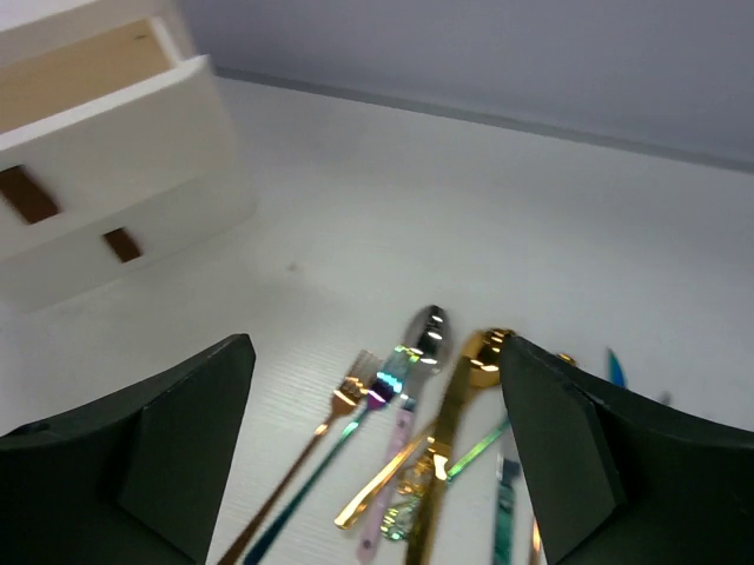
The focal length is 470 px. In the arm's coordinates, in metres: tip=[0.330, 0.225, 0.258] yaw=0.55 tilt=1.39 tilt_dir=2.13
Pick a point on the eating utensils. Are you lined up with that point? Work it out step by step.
Eating utensils: at (407, 447)
Spot straight below the gripper: (391, 470)
Gap right in the picture ~ 0.012 m
Gap up in the picture ~ 0.018 m
Picture right, in the arm's axes = (cos(yaw), sin(yaw)) = (cos(0.55), sin(0.55)) = (0.853, 0.523)
Picture up, in the arm's axes = (-sin(yaw), cos(yaw)) = (-0.523, 0.853)
Move = gap right * picture right + gap up * picture up = 0.012 * (0.853, 0.523) + 0.018 * (-0.523, 0.853) = (0.001, 0.022) m
New position = tip + move = (0.330, 0.225) + (0.001, 0.022) = (0.331, 0.247) m
Distance to move = sqrt(0.001**2 + 0.022**2) = 0.022 m
Lined up (within 0.02 m)? 0.022 >= 0.02, so no
